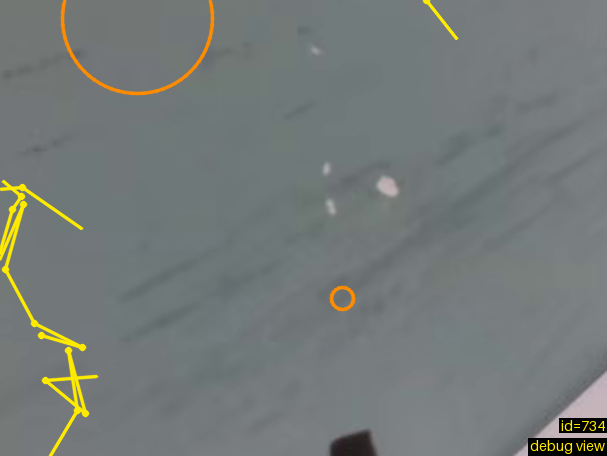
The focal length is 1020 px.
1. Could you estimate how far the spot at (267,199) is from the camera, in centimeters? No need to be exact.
35 centimeters
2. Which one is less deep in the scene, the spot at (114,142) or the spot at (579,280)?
the spot at (114,142)
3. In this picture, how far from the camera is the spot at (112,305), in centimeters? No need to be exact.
32 centimeters
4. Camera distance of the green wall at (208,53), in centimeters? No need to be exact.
34 centimeters
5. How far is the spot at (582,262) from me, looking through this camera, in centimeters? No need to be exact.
44 centimeters
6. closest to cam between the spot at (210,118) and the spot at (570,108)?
the spot at (210,118)
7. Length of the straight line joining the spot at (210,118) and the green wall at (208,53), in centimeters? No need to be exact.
2 centimeters
